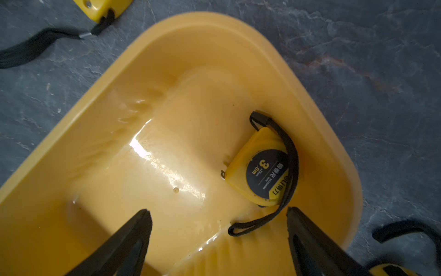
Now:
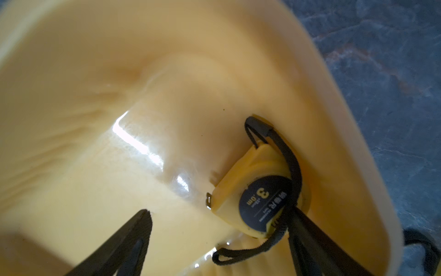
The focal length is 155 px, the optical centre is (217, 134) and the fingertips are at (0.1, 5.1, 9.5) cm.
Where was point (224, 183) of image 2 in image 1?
[234, 160]
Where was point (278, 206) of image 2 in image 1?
[277, 175]
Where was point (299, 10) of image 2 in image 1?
[285, 34]
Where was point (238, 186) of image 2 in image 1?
[245, 158]
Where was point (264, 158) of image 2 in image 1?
[264, 137]
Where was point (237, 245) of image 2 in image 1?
[249, 220]
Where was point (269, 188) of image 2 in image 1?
[269, 160]
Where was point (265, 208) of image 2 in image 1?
[267, 177]
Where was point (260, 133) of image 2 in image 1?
[261, 121]
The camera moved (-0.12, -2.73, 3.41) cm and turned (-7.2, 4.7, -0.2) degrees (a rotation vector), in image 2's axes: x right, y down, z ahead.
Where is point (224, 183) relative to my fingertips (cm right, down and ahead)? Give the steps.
Match in image 1: (234, 160)
Lens distortion: small
Without the rotation = (234, 160) rotated by (7.2, -4.7, 0.2) degrees = (221, 140)
Shift in y = 140 - 183 = -43 px
Pixels from centre = 140 - 134 = 6 px
Depth = (focal length * move down - pixels from centre * move ahead) / shift = (155 * (-2.73) - 6 * 3.41) / (-43) = (-423.15 - 20.46) / (-43) = -443.61 / (-43) = 10.3 cm
Right of the camera ~ 0.5 cm
Down from the camera ~ 3.1 cm
Offset = (right, down, depth) - fingertips = (0.5, 3.1, 10.3) - (0.1, 5.1, 9.5) = (0.4, -2.0, 0.8) cm
Between the fingers? no
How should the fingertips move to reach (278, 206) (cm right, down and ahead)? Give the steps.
Match in image 1: (277, 175)
Lens distortion: small
Without the rotation = (277, 175) rotated by (7.2, -4.7, 0.2) degrees = (261, 154)
Shift in y = 154 - 206 = -52 px
Pixels from centre = 154 - 134 = 20 px
Depth = (focal length * move down - pixels from centre * move ahead) / shift = (155 * (-2.73) - 20 * 3.41) / (-52) = (-423.15 - 68.2) / (-52) = -491.35 / (-52) = 9.4 cm
Right of the camera ~ 3.7 cm
Down from the camera ~ 4.1 cm
Offset = (right, down, depth) - fingertips = (3.7, 4.1, 9.4) - (0.1, 5.1, 9.5) = (3.6, -1.0, -0.1) cm
Between the fingers? maybe
